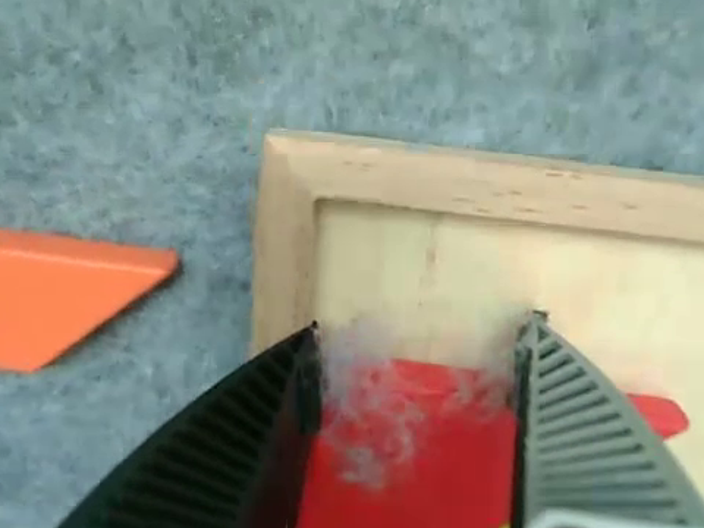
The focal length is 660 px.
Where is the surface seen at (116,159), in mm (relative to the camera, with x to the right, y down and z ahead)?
(-41, -18, 116)

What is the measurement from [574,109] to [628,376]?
0.05 m

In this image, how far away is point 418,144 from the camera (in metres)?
0.11

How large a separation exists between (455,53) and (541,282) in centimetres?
4.5

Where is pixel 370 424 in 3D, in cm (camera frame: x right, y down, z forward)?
(0.3, 3.0, 12.6)

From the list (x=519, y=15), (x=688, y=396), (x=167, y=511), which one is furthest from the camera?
(x=688, y=396)

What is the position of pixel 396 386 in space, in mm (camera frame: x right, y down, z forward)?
(8, 23, 125)

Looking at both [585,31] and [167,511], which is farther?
[585,31]

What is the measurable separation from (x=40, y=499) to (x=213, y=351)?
5.5 cm

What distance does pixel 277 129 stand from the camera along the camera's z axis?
0.373 ft

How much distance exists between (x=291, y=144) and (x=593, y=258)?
0.192ft

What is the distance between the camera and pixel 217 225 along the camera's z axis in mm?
121

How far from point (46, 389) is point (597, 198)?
11.1 centimetres

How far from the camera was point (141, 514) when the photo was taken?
3.33 inches

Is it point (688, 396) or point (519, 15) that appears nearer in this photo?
point (519, 15)

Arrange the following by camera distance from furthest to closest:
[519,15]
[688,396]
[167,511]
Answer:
[688,396] > [519,15] > [167,511]

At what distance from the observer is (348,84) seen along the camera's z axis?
0.11m

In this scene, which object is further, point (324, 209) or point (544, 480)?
point (324, 209)

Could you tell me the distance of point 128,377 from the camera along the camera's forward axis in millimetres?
133

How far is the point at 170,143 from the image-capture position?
0.12 m

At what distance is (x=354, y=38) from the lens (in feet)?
0.35

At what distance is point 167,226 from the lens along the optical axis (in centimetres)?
12.1

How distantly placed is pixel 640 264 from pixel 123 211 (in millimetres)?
94
